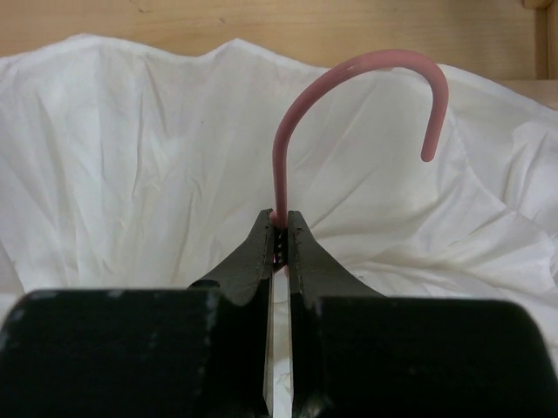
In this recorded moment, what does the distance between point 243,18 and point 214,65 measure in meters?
0.049

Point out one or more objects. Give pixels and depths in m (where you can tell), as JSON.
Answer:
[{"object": "skirt", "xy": [132, 158], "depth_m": 0.292}, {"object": "pink hanger", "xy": [280, 150]}]

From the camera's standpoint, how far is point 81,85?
0.300 meters

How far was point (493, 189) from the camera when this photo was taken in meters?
0.264

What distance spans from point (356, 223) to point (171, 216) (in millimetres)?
150

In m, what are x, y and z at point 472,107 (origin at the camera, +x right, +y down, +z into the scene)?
(0.146, -0.080, 0.260)

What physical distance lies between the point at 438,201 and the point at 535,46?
0.147 meters

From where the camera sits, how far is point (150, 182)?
0.288 m

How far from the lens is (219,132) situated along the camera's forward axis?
0.283 meters

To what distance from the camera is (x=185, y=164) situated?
0.943 feet

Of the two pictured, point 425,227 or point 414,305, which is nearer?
point 414,305

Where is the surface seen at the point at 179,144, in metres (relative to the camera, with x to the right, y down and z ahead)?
(-0.088, -0.056, 0.289)

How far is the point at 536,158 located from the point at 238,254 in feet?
0.886

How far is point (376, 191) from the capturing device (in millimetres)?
269

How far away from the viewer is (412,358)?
3.5 centimetres

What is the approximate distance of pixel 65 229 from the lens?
28.6cm
